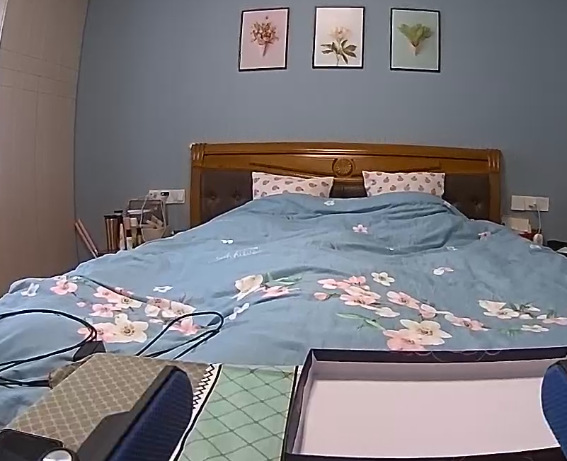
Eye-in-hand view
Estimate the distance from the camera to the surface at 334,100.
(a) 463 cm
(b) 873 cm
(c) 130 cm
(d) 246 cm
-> (d)
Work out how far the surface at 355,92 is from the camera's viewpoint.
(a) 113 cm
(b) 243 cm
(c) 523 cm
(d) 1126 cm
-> (b)
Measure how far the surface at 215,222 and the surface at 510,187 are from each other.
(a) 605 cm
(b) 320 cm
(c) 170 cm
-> (c)
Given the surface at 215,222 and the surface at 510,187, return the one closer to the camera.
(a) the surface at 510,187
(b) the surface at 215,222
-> (b)
